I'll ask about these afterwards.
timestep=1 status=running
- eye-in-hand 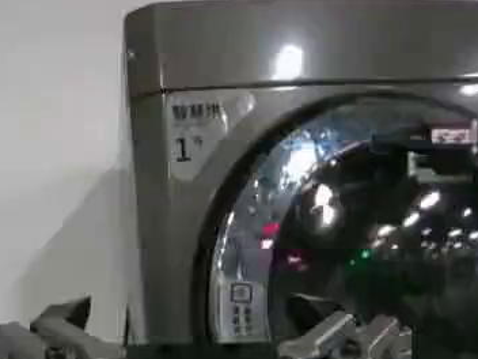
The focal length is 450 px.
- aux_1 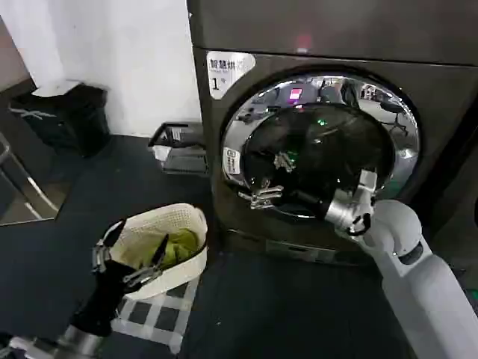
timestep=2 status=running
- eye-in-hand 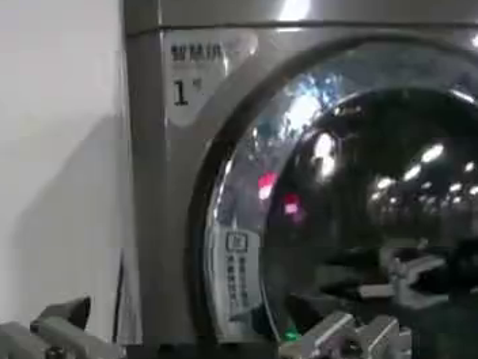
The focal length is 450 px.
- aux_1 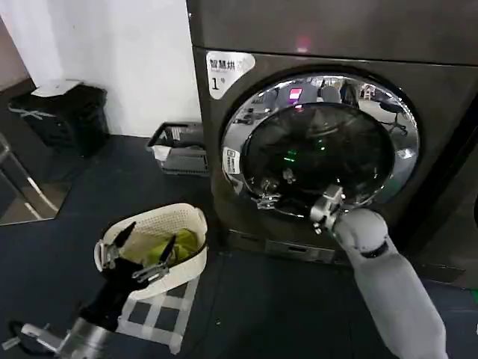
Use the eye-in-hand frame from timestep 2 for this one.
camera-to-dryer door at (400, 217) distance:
66.9 centimetres
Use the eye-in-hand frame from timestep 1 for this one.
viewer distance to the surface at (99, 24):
148.7 centimetres
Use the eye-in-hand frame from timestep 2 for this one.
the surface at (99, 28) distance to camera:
136.9 centimetres
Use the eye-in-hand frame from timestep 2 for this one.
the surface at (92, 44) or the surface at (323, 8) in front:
the surface at (323, 8)
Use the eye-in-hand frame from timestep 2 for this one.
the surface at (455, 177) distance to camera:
69.8 centimetres
